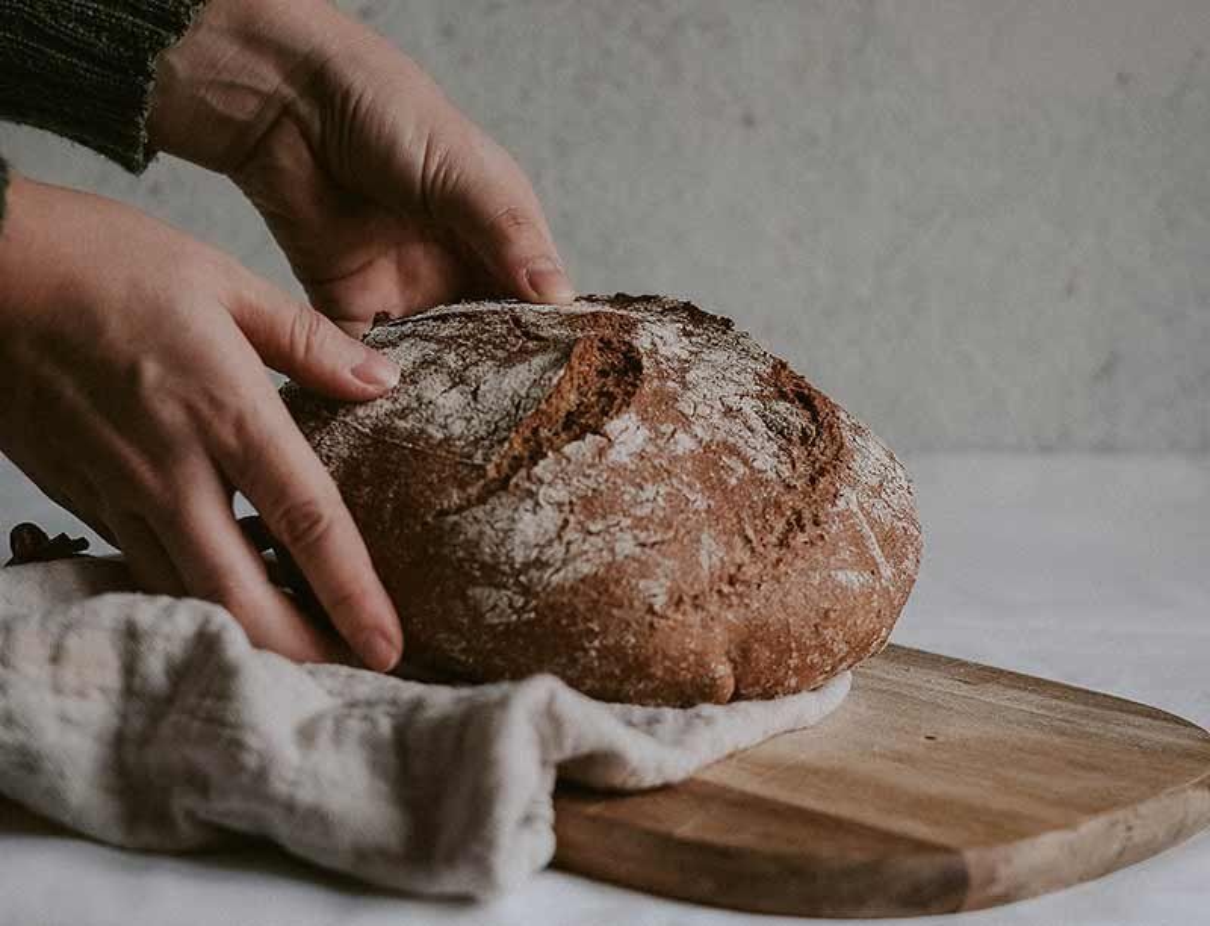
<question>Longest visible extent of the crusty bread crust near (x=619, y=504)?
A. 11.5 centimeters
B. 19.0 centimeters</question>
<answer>B.</answer>
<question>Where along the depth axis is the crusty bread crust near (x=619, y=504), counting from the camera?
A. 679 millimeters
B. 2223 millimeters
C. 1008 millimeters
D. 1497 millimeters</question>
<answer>A.</answer>
